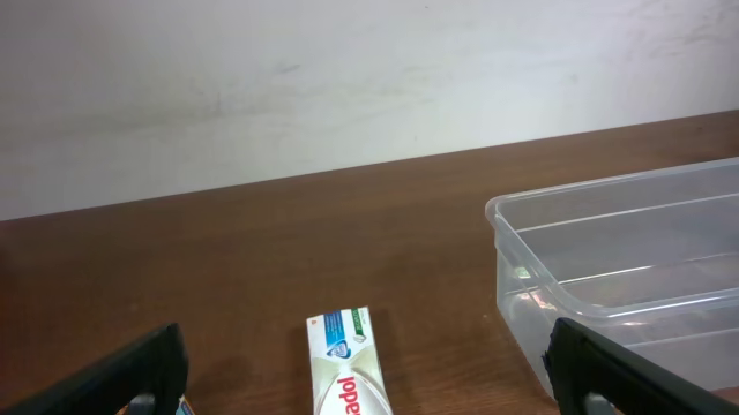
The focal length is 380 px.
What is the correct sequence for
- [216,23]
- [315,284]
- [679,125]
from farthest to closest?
[679,125]
[216,23]
[315,284]

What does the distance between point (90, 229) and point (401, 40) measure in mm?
520

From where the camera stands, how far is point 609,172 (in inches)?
20.28

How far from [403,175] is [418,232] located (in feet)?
0.51

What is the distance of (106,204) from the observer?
596 millimetres

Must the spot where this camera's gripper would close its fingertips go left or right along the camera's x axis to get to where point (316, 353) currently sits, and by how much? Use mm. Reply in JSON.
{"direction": "left", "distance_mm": 38}

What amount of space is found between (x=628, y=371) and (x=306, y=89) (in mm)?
544

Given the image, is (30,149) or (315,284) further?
(30,149)

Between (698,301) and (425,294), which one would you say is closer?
(698,301)

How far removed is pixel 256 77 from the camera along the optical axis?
1.752 feet

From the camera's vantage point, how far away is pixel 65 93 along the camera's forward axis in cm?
51.0

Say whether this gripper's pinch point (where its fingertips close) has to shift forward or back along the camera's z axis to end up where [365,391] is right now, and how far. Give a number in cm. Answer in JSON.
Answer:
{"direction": "forward", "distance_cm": 14.3}

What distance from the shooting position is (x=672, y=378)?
6.4 centimetres

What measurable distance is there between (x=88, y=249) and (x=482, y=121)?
0.60 metres

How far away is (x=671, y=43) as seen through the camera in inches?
23.21

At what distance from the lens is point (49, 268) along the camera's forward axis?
1.490 feet

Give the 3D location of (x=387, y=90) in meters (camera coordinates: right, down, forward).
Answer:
(0.025, -0.179, 0.568)

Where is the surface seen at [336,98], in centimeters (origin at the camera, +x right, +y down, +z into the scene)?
(-5.1, -16.6, 56.4)

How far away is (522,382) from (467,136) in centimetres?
43.5

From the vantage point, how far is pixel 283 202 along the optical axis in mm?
539

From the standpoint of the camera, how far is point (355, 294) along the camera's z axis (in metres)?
0.36

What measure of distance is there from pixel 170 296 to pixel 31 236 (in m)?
0.32

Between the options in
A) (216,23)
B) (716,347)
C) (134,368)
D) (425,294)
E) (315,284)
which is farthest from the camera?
(216,23)

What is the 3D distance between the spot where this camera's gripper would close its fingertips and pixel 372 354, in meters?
0.18

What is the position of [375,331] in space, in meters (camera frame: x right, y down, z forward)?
(0.004, 0.104, 0.318)

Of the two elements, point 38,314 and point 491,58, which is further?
point 491,58

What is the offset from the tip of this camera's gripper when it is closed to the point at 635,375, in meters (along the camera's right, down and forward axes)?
(0.048, -0.004, -0.030)
